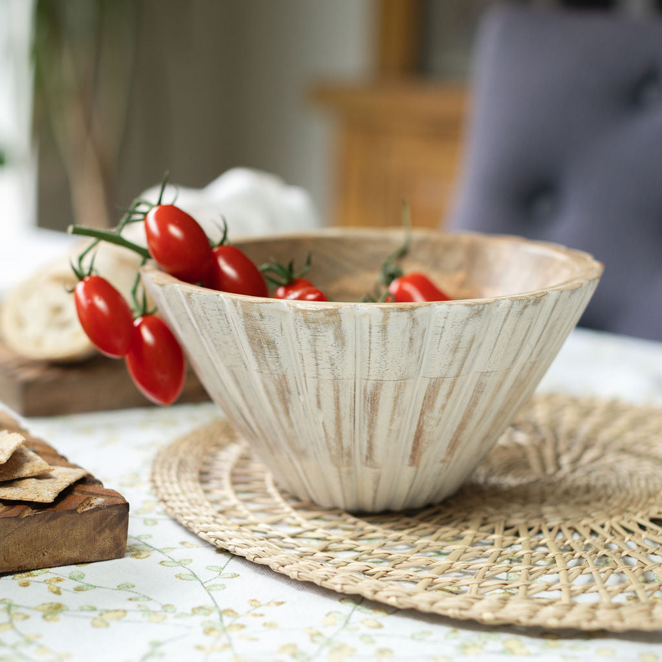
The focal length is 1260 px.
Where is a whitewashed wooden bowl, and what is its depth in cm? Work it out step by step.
Position in the image: (381, 357)
Edge pixels: (205, 387), (576, 321)
Apparent size = √((576 − 205)² + (387 − 321)²) = 377 px
Real size ≈ 16.3 cm
Depth = focal length × real size / apparent size = 1260 × 16.3 / 377 = 54.5 cm
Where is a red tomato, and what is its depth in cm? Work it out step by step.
Position in the image: (156, 361)
Edge pixels: (145, 315), (165, 404)
Apparent size = √((165 − 145)² + (404 − 315)²) = 91 px
Real size ≈ 4.4 cm
Depth = focal length × real size / apparent size = 1260 × 4.4 / 91 = 60.9 cm
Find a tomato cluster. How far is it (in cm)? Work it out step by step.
Position in the image: (205, 271)
Edge pixels: (75, 306), (428, 277)
Apparent size = √((428 − 75)² + (306 − 277)²) = 354 px
Real size ≈ 16.7 cm
Depth = focal length × real size / apparent size = 1260 × 16.7 / 354 = 59.4 cm
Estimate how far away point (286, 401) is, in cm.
53.9
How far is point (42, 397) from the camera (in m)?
0.71
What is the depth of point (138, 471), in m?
0.62
